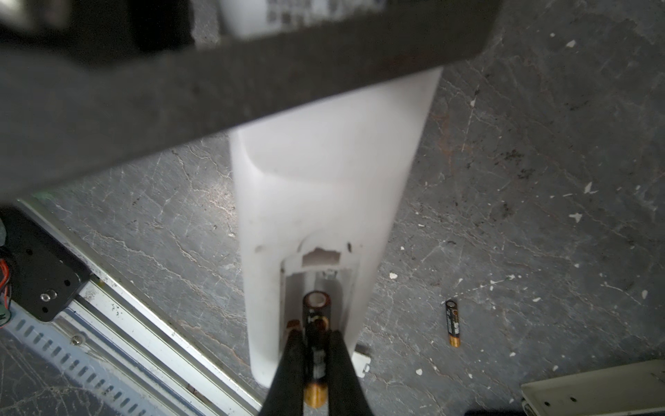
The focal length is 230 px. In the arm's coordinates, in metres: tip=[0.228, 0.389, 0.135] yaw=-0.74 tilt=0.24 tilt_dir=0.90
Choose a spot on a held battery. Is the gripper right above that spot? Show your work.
Held battery: at (316, 324)
Going straight down, the gripper lands at: (318, 235)
Error right in the picture ≈ 0.000 m
Error up in the picture ≈ 0.016 m, ignoring height (the point only appears below the landing spot because of the viewpoint)
Picture right, in the arm's axes = (cos(yaw), sin(yaw)) = (cos(-0.74), sin(-0.74)) = (0.738, -0.674)
Picture up, in the arm's axes = (-sin(yaw), cos(yaw)) = (0.674, 0.738)
Move = error right × picture right + error up × picture up = 0.000 × (0.738, -0.674) + 0.016 × (0.674, 0.738) = (0.011, 0.012) m
Goal = tip + move = (0.228, 0.389) + (0.011, 0.012) = (0.239, 0.401) m
Distance to move = √(0.011² + 0.012²) = 0.016 m
Lined up (within 0.02 m)? 0.016 < 0.02, so yes
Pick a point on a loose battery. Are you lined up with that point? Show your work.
Loose battery: at (453, 323)
Going straight down, the gripper lands at: (318, 235)
Error right in the picture ≈ 0.131 m
Error up in the picture ≈ -0.081 m
Picture right, in the arm's axes = (cos(yaw), sin(yaw)) = (cos(-0.74), sin(-0.74)) = (0.738, -0.674)
Picture up, in the arm's axes = (-sin(yaw), cos(yaw)) = (0.674, 0.738)
Move = error right × picture right + error up × picture up = 0.131 × (0.738, -0.674) + (-0.081) × (0.674, 0.738) = (0.042, -0.148) m
Goal = tip + move = (0.228, 0.389) + (0.042, -0.148) = (0.270, 0.241) m
Distance to move = √(0.042² + (-0.148)²) = 0.154 m
Lined up (within 0.02 m)? 0.154 ≥ 0.02, so no
